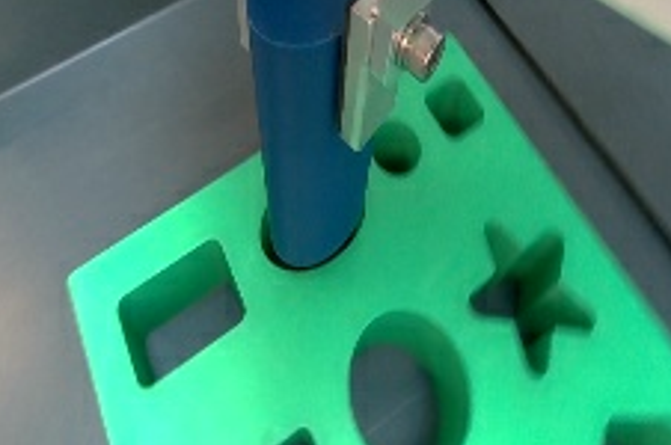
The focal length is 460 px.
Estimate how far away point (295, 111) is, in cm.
13.3
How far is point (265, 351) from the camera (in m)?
0.207
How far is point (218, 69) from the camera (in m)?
0.328
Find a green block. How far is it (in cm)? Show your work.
Pixel: (532, 384)
Opposite edges: (72, 293), (636, 293)
Apparent size = 636 − 72 = 564 px
Real size ≈ 26.6 cm
Depth = focal length × real size ÷ apparent size = 460 × 26.6 ÷ 564 = 21.7 cm
